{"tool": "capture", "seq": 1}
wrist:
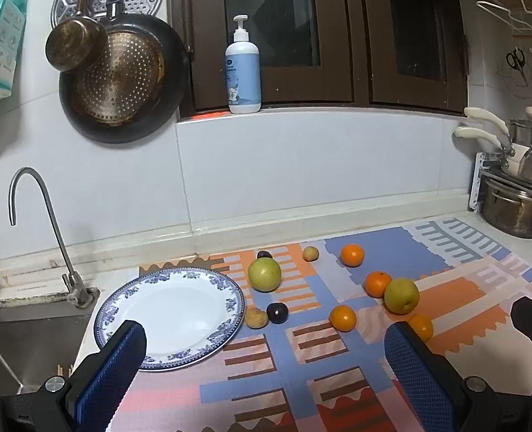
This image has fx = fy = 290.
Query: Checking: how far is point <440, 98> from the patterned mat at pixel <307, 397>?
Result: 748 mm
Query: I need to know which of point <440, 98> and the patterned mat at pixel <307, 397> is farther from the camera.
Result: point <440, 98>
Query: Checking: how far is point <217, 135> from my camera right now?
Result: 479 mm
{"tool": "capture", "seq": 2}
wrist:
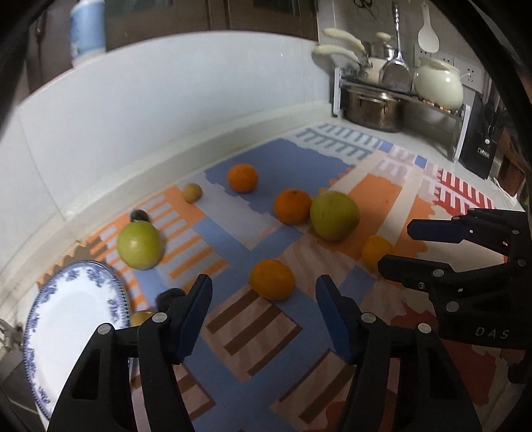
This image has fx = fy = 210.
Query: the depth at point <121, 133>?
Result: 223 mm
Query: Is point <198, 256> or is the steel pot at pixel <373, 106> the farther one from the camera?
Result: the steel pot at pixel <373, 106>
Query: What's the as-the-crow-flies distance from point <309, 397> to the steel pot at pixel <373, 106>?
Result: 598 mm
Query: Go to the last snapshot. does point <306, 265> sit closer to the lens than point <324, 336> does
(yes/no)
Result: no
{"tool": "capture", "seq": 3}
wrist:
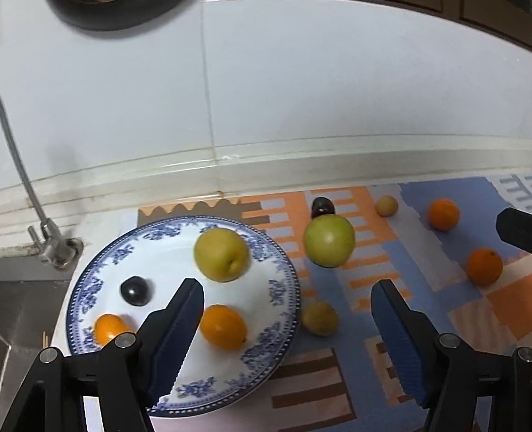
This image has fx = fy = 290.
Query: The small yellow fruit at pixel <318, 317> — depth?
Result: 203 mm
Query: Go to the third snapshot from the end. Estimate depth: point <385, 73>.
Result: 566 mm
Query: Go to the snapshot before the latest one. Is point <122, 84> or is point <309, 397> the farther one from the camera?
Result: point <122, 84>
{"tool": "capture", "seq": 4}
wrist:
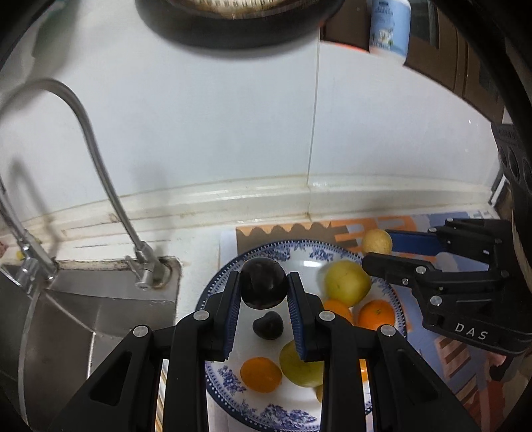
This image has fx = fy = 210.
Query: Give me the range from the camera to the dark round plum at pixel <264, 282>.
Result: 103 mm
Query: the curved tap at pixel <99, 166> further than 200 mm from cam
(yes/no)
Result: no
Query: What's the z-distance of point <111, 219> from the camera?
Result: 260 mm
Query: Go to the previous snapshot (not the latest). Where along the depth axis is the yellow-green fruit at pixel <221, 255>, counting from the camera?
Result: 235 mm
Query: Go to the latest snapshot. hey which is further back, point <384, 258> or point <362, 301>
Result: point <362, 301>
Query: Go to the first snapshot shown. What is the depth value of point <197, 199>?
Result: 512 mm
